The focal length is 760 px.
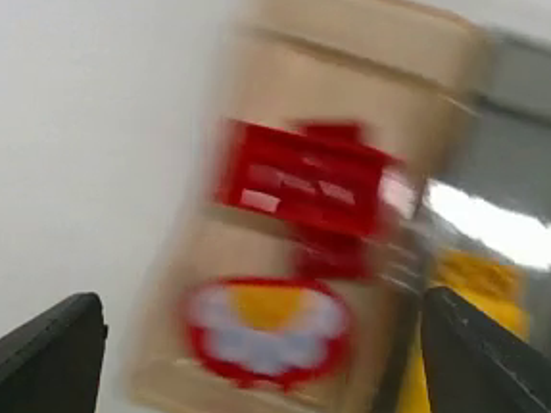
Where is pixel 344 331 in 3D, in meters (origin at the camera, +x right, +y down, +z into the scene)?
(0.025, 0.046, 0.280)

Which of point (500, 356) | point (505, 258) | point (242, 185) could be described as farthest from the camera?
point (505, 258)

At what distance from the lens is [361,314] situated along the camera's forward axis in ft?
0.952

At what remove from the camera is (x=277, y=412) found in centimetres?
31.2

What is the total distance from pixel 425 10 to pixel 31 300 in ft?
0.662

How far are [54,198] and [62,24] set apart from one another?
7.7 centimetres

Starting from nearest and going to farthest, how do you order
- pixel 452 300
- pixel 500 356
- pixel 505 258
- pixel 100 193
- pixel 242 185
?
pixel 500 356
pixel 452 300
pixel 242 185
pixel 505 258
pixel 100 193

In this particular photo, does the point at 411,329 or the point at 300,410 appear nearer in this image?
the point at 411,329

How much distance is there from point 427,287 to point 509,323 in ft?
0.108

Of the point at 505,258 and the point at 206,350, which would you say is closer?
the point at 206,350

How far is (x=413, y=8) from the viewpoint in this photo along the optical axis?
0.836 ft

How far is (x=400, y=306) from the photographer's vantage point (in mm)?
287

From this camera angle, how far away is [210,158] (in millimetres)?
324

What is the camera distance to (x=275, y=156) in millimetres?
274

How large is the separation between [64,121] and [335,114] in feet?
0.386

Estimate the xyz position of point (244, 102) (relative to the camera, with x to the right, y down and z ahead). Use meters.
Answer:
(-0.013, -0.044, 0.324)

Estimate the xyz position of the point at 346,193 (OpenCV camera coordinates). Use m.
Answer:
(0.025, -0.005, 0.269)

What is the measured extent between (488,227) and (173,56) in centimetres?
15.1

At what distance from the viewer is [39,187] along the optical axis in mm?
331

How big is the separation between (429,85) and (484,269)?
0.267ft

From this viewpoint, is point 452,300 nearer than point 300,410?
Yes

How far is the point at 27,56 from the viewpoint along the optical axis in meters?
0.336

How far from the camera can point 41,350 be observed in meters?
0.115
